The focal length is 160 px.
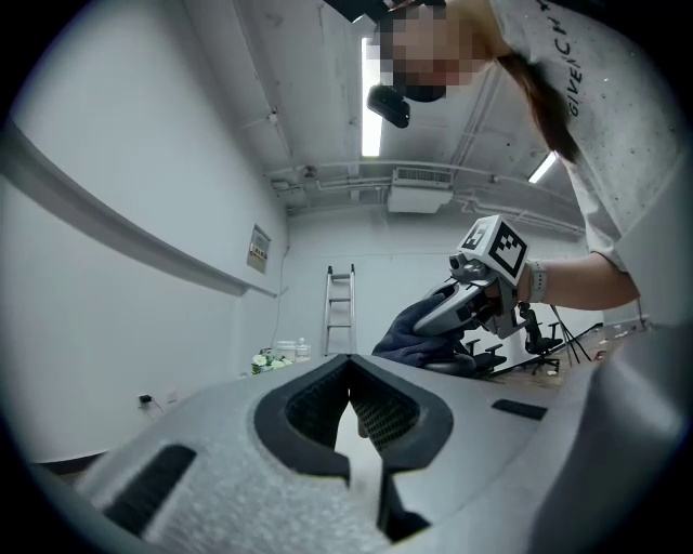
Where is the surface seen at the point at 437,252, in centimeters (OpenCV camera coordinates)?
(150.8, -40.0, 250.4)

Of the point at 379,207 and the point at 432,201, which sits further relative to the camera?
the point at 379,207

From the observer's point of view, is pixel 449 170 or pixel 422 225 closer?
pixel 449 170

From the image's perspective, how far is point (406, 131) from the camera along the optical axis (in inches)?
68.56

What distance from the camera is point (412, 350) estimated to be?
183 millimetres

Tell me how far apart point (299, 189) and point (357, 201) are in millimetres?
1090

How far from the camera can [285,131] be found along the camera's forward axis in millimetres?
1610

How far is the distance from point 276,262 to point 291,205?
3.786ft

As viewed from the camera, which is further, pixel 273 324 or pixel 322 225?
pixel 322 225

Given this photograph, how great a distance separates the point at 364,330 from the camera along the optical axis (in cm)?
220.3

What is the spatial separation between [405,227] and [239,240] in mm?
2506

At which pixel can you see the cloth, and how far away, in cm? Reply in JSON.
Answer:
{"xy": [408, 325], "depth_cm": 20.3}

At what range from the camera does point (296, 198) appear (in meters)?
2.628

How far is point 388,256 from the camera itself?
2.552 meters

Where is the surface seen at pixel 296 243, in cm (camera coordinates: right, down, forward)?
(-89.7, -57.5, 277.2)

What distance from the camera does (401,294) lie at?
2.337 meters

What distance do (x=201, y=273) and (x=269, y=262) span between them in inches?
41.10

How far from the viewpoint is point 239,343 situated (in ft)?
5.137
